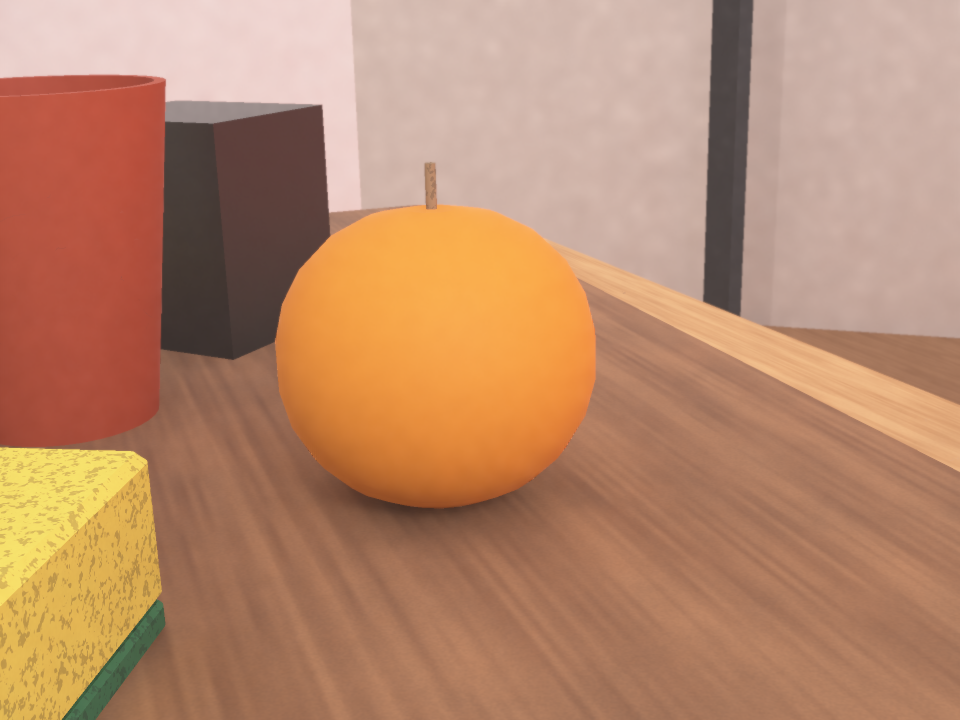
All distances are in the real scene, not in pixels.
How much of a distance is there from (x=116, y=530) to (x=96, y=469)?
0.48 inches

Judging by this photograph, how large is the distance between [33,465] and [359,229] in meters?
0.087

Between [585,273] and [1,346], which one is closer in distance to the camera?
[1,346]

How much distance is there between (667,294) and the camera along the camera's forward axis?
470mm

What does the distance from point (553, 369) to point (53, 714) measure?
119 mm

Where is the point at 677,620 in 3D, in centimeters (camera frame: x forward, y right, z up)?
(23.2, 3.7, -4.9)

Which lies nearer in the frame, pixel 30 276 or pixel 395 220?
pixel 395 220

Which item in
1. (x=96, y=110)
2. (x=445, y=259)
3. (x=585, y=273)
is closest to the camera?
(x=445, y=259)

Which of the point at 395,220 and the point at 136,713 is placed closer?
the point at 136,713

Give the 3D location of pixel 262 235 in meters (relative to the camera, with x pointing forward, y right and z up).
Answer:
(0.405, -0.072, 0.041)

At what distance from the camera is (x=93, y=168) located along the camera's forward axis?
30.6cm

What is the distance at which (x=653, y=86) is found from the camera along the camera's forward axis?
110.87 inches

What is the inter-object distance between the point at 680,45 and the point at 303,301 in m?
2.649

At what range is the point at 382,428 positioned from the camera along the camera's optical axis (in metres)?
0.252

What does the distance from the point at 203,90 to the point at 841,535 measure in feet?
2.107

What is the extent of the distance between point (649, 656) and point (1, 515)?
11.3 centimetres

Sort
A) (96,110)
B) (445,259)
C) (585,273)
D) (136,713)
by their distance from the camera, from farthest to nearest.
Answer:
(585,273) → (96,110) → (445,259) → (136,713)

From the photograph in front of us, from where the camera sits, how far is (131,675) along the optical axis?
218 millimetres

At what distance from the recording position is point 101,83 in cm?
35.4

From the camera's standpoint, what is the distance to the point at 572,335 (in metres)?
0.263

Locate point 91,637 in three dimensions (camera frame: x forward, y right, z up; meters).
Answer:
(0.201, -0.064, -0.046)

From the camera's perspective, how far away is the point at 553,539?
0.875ft

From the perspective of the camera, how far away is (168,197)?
1.290ft
